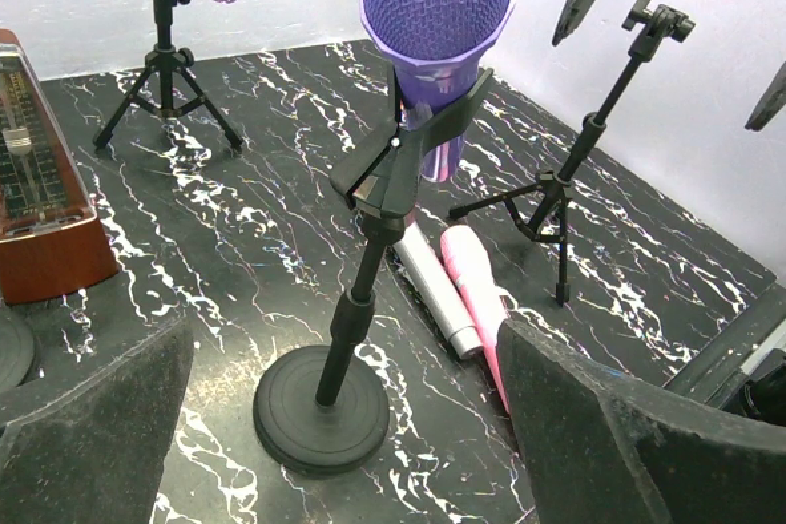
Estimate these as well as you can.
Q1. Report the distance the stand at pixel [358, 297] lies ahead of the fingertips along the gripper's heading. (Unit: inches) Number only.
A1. 4

